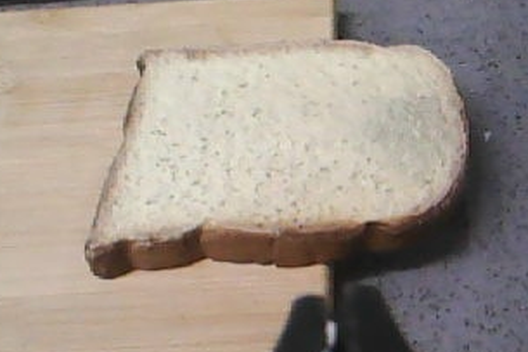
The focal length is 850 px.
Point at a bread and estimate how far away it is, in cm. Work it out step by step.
Position in the image: (286, 155)
Edge pixels: (112, 164), (466, 146)
Span in pixels = √((466 - 112)² + (164 - 146)²) = 354 px
Real span ≈ 13.5 cm
Distance from the camera = focal length × real span / span in pixels = 850 × 13.5 / 354 = 32.4 cm
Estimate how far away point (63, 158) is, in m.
0.358
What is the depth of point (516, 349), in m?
0.292
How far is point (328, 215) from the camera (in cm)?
30.0
